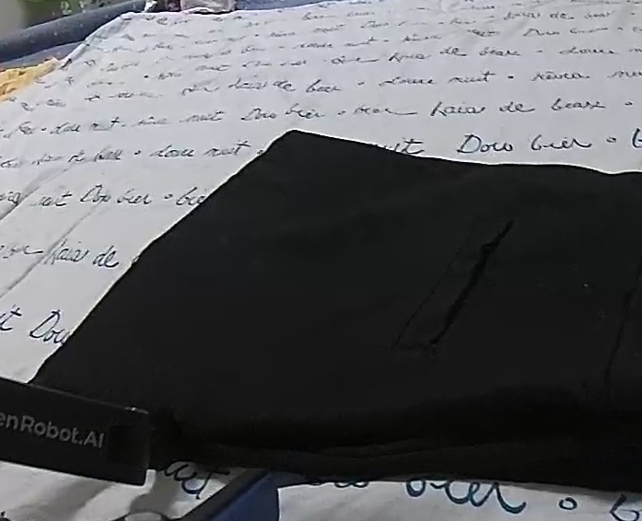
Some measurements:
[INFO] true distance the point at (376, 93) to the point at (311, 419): 33.8 cm
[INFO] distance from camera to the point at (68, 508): 21.9 cm
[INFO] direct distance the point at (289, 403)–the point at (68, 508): 8.9 cm
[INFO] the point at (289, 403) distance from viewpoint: 22.4 cm
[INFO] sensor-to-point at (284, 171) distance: 37.7 cm
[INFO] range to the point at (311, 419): 21.4 cm
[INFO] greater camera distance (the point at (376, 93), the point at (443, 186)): the point at (376, 93)
